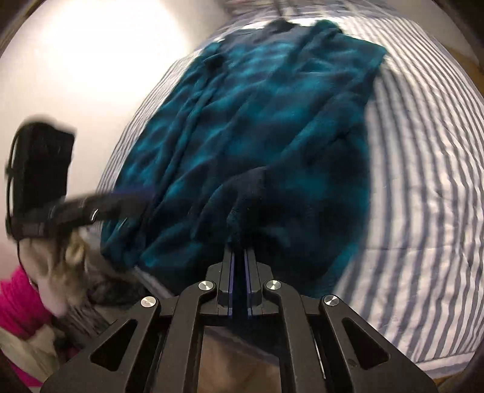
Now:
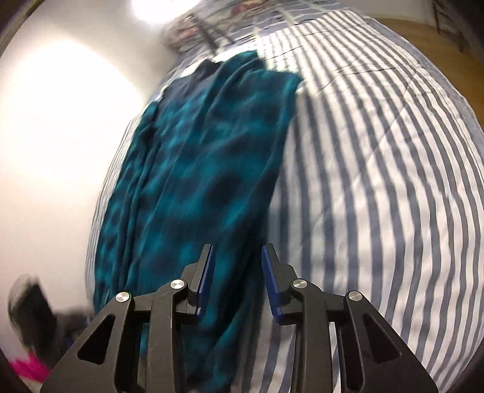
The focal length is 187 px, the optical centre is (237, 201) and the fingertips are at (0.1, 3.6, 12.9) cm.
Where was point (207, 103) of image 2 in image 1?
[299, 46]
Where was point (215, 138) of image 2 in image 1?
[314, 72]
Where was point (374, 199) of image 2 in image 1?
[445, 154]
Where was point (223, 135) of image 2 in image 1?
[322, 69]
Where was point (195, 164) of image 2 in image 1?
[289, 86]
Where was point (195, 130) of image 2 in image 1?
[288, 63]
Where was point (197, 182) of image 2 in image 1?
[292, 98]
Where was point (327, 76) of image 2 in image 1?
[403, 62]
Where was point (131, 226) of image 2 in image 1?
[182, 141]
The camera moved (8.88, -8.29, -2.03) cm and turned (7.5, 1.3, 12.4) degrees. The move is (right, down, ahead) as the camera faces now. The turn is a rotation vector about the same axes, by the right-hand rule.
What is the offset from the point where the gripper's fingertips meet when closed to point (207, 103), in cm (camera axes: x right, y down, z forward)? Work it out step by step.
In image 1: (299, 46)
Lens distortion: too large to triangulate
Depth by eye ≈ 26.3 cm
Right of the camera ≈ -4.8 cm
Down from the camera ≈ -15.6 cm
From the fingertips = (right, down, depth) - fingertips = (-4.8, -15.6, 26.3) - (0.1, 3.6, 12.9) = (-4.9, -19.2, 13.4) cm
Between the fingers? no
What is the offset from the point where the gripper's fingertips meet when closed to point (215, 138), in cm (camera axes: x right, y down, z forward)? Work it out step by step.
In image 1: (314, 72)
Lens distortion: too large to triangulate
Depth by eye ≈ 23.3 cm
Right of the camera ≈ -2.9 cm
Down from the camera ≈ -8.2 cm
From the fingertips = (right, down, depth) - fingertips = (-2.9, -8.2, 23.3) - (0.1, 3.6, 12.9) = (-3.0, -11.8, 10.4) cm
Between the fingers? no
